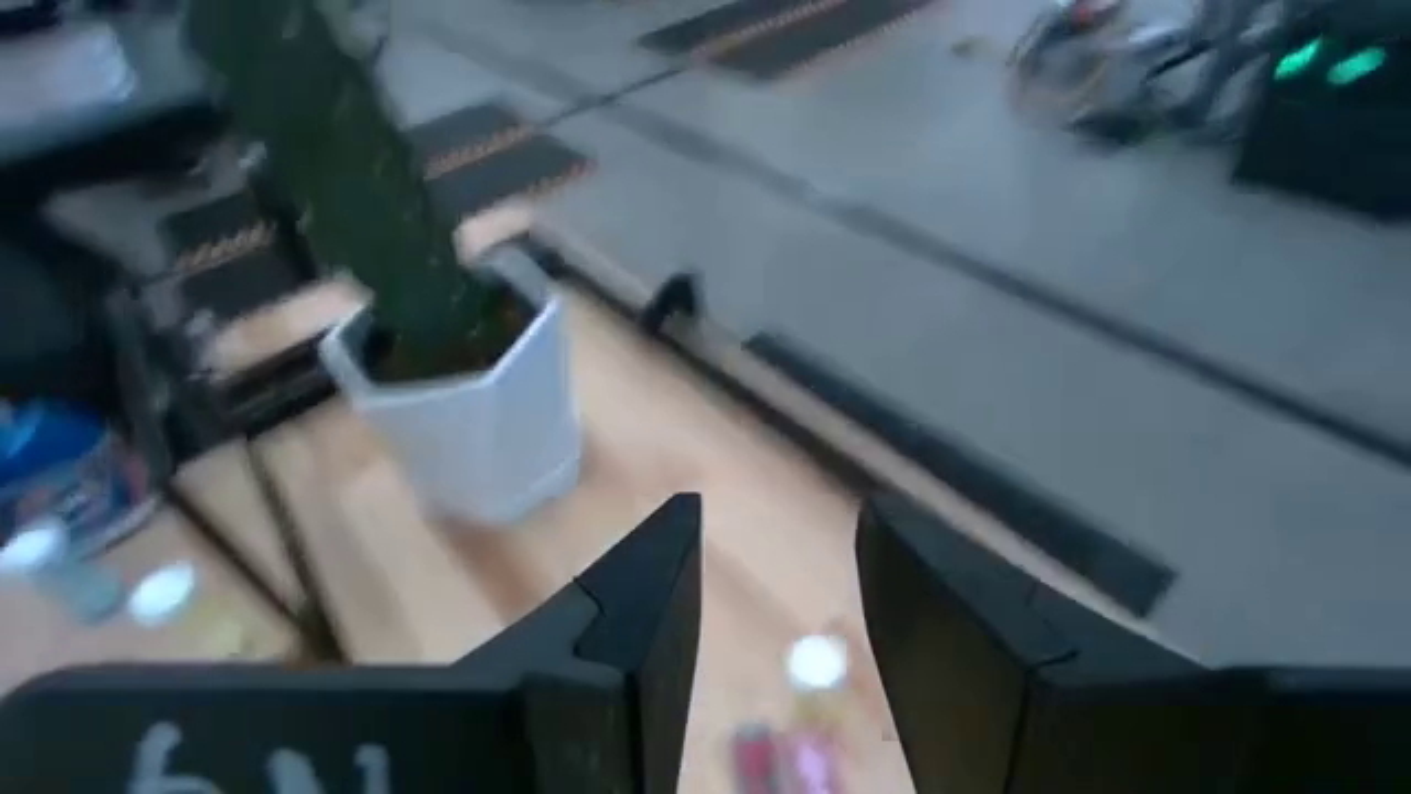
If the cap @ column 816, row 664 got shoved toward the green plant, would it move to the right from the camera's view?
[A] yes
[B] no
B

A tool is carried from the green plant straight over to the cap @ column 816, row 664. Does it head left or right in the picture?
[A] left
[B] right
B

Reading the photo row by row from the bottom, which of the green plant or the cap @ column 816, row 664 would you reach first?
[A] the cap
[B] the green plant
A

